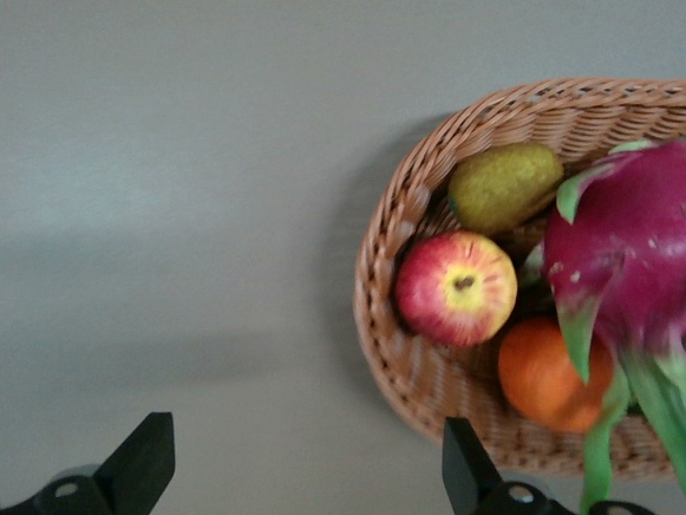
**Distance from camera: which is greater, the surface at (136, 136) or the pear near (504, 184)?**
the surface at (136, 136)

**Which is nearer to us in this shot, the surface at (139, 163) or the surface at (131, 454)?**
the surface at (131, 454)

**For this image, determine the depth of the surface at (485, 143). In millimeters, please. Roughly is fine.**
282 mm

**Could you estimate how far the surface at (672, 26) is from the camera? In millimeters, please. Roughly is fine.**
318 mm

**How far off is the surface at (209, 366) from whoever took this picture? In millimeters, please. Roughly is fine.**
343 mm

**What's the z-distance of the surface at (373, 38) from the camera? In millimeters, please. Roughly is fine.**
316 mm

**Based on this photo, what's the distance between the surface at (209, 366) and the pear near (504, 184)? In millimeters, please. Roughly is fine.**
244 mm

